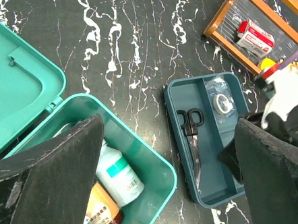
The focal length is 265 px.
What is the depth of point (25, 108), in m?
0.276
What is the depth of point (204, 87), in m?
0.483
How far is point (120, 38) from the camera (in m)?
0.466
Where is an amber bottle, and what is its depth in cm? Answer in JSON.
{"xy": [102, 210], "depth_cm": 33.0}
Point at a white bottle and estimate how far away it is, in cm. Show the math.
Position in the image: (121, 173)
Edge pixels: (102, 183), (128, 165)
Size in the image = √((128 − 102)² + (183 − 165)²) = 32 px
True size ≈ 4.1 cm
Depth = focal length × true size / size in the image = 265 × 4.1 / 32 = 34.0 cm
